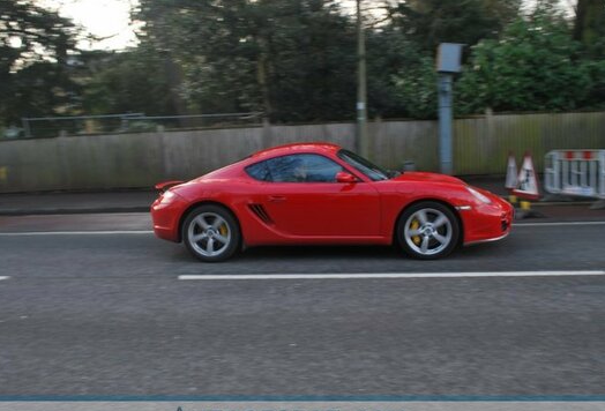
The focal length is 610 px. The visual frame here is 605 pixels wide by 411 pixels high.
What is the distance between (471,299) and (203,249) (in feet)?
10.8

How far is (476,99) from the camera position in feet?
51.2

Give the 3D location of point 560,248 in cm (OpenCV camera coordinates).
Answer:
(315, 53, 742)

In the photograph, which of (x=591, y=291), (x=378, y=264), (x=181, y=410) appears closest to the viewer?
(x=181, y=410)

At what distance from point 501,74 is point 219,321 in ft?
41.2

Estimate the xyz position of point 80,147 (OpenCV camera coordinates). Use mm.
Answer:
(-5650, -1485, 15588)

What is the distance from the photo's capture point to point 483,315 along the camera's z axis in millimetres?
5016

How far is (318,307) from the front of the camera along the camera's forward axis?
540 centimetres

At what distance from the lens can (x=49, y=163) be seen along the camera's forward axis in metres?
15.6

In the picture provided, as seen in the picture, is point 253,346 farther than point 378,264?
No

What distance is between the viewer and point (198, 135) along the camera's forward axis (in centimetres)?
1550

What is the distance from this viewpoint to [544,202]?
11.2m

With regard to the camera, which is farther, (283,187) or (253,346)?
(283,187)

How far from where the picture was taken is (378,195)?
683cm

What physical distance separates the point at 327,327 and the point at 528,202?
6473 mm

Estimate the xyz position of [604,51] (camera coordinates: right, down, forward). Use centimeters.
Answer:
(796, -406, 1592)

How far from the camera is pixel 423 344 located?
442cm

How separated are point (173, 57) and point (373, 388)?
1322cm

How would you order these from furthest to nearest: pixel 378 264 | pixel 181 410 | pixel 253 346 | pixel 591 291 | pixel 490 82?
1. pixel 490 82
2. pixel 378 264
3. pixel 591 291
4. pixel 253 346
5. pixel 181 410

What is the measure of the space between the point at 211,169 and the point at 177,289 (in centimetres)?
957

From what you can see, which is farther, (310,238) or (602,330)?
(310,238)

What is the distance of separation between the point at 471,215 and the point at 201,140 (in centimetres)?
996

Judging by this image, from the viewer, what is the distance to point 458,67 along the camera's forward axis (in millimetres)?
11658
